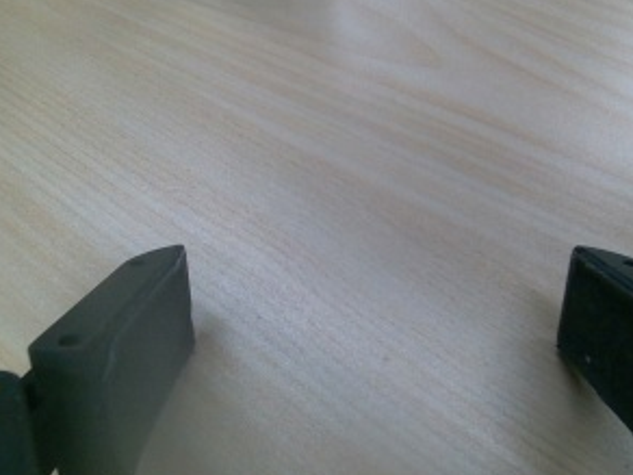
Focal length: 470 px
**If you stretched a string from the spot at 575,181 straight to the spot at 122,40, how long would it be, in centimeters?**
14 cm

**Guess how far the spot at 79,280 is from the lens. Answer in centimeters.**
11 cm

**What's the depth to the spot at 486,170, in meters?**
0.12 m

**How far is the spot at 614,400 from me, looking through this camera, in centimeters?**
8 cm

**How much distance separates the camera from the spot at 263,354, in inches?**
4 in

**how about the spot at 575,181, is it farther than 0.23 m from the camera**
Nope

